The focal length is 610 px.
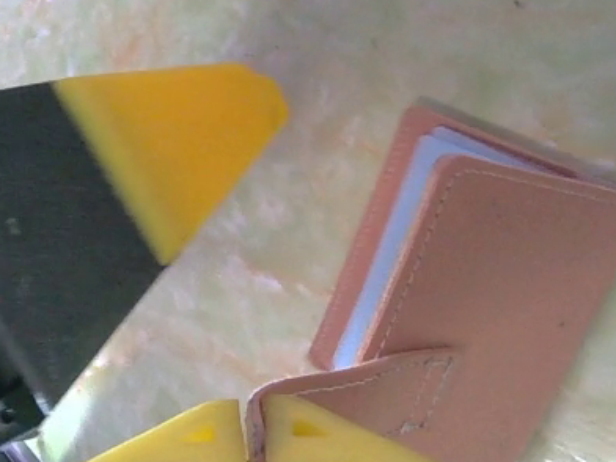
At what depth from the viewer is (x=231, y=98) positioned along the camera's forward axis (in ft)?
0.371

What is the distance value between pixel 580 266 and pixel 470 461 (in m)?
0.059

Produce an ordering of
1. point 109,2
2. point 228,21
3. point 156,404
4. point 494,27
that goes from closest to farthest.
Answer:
point 494,27 → point 228,21 → point 156,404 → point 109,2

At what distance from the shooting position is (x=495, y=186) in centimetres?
12.5

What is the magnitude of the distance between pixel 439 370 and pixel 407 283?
0.095 ft

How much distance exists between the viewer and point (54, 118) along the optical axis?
0.311 ft

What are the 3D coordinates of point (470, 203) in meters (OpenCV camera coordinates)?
(0.031, -0.006, 0.122)

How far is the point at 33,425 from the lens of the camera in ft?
0.368

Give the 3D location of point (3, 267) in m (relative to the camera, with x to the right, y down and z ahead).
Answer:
(-0.051, 0.006, 0.098)

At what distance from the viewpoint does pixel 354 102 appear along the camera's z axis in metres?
0.232

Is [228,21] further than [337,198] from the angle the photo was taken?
Yes

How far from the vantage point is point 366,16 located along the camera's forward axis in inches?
8.93

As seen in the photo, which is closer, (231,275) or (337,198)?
(337,198)

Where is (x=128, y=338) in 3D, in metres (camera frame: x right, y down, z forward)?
(-0.102, 0.061, 0.342)

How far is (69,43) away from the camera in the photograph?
38.5 cm

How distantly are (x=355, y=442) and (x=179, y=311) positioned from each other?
9.45 inches

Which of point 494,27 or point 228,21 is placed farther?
point 228,21

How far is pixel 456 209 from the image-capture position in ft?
0.393

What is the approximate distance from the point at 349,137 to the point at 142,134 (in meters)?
0.143

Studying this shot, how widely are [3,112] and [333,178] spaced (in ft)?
0.516

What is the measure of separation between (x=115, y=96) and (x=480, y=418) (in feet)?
0.402

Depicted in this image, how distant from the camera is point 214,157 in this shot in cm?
10.9

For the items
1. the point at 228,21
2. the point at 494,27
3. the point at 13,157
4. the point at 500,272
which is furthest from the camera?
the point at 228,21
